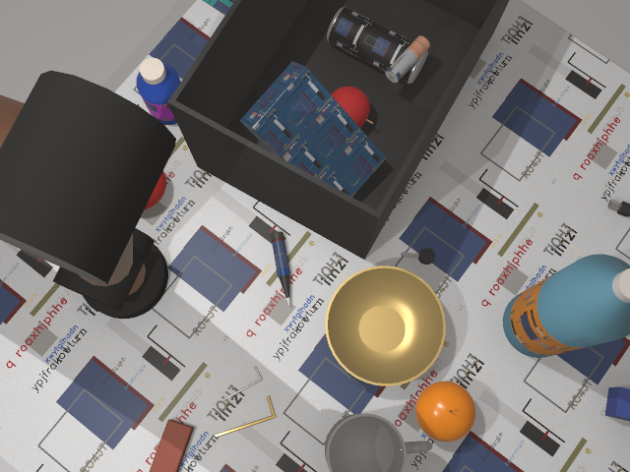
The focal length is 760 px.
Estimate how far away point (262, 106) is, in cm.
90.2
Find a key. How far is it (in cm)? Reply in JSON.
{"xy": [421, 256], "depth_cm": 100.5}
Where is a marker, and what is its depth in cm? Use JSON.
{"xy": [282, 262], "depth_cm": 98.9}
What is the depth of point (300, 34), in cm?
107.8
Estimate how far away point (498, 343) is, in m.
0.983
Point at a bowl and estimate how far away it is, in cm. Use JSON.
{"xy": [385, 325], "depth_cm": 98.3}
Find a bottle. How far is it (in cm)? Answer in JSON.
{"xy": [157, 88], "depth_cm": 95.5}
